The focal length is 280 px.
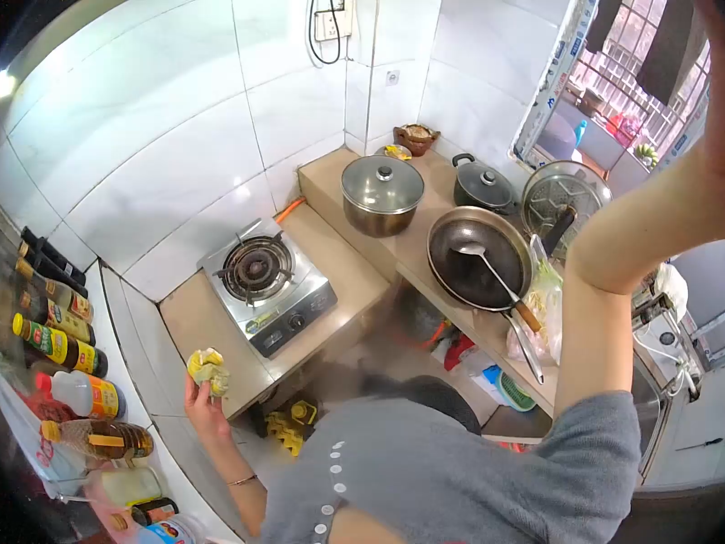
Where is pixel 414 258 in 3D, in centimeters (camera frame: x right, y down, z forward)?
(15.6, -4.0, 83.4)

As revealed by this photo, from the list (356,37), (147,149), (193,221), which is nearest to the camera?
(147,149)

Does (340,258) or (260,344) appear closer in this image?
(260,344)

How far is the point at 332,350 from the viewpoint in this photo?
44.40 inches

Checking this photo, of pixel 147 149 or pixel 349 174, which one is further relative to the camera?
pixel 349 174

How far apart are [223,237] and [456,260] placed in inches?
30.76

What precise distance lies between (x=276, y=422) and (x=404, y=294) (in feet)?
2.464

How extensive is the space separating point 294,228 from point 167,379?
0.672 meters

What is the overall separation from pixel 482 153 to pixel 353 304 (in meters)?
0.694

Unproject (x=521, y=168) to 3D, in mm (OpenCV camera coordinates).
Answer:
(524, -340, 766)

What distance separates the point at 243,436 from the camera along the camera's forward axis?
0.715 meters

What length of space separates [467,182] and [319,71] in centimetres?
58.8

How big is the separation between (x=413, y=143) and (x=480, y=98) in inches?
12.23

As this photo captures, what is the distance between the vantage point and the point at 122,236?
1.886ft

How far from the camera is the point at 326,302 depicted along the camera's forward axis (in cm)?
81.7

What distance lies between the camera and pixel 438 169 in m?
0.954

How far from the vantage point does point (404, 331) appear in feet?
4.067

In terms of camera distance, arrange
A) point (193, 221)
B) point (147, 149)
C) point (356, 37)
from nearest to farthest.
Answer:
point (147, 149) → point (356, 37) → point (193, 221)

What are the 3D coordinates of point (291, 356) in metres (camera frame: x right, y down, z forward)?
(-0.213, 0.252, 0.785)

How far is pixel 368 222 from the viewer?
76.6cm

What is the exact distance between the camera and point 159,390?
1.578 feet

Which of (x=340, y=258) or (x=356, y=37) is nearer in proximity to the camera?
(x=356, y=37)

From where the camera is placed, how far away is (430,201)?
35.23 inches
